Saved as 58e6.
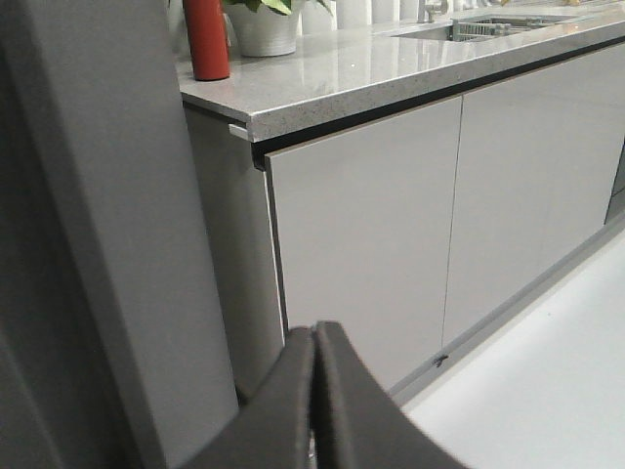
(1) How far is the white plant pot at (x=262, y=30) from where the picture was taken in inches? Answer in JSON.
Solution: {"estimate_in": 42.5}
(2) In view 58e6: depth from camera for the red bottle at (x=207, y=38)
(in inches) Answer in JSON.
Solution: {"estimate_in": 33.9}
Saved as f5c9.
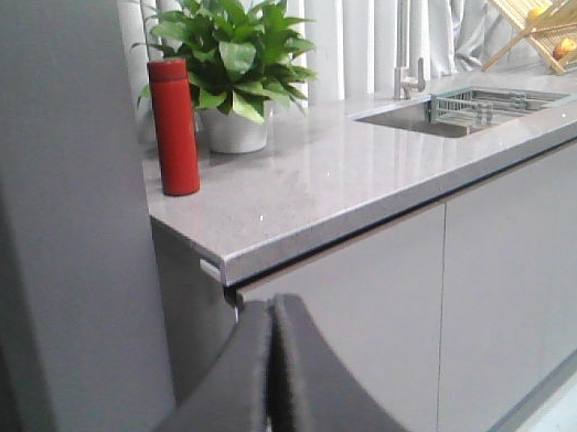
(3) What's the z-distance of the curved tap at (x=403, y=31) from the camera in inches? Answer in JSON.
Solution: {"estimate_in": 67.8}
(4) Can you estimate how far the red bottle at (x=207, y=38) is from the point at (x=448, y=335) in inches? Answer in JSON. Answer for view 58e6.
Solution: {"estimate_in": 37.1}
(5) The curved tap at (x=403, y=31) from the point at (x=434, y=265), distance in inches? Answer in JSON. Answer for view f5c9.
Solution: {"estimate_in": 37.8}
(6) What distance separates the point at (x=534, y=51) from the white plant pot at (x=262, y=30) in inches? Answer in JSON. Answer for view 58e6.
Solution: {"estimate_in": 24.1}
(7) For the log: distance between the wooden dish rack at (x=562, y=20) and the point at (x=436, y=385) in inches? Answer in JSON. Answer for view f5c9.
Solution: {"estimate_in": 56.8}
